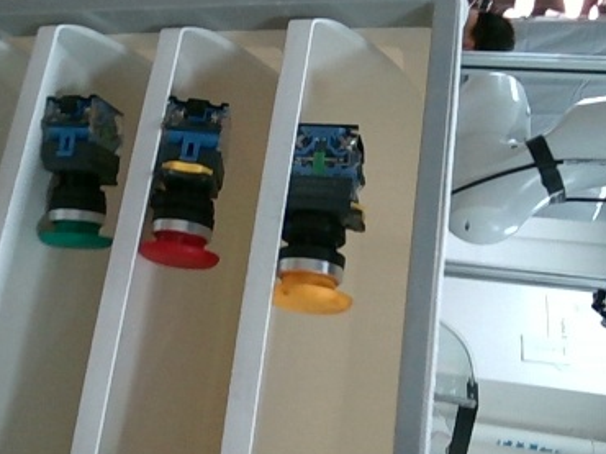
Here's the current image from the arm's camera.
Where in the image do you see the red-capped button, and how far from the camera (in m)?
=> [179, 248], 0.28 m
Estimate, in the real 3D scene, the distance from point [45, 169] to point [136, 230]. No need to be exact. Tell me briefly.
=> ~0.08 m
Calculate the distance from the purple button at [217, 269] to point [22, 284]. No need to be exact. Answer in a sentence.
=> This image doesn't seem to have a purple button in it.
